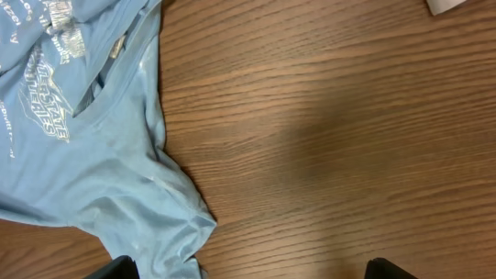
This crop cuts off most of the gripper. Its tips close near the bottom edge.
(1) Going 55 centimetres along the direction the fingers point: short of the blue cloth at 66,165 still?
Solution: No.
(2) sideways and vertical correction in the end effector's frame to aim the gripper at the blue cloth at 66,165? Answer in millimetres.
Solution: Left by 237 millimetres / down by 88 millimetres.
